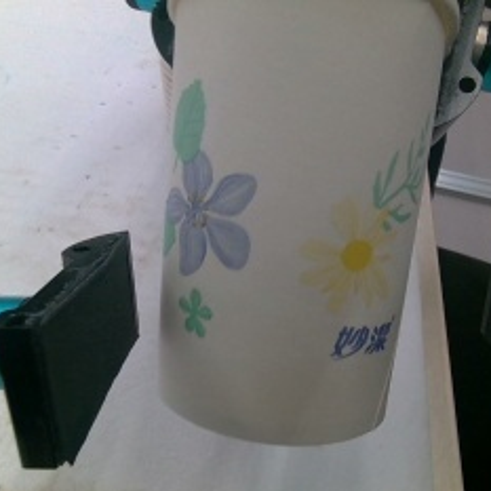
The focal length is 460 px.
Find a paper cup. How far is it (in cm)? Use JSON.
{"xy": [308, 74], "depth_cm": 7.5}
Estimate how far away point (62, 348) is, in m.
0.071
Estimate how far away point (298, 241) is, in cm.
8.0
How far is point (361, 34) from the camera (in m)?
0.074
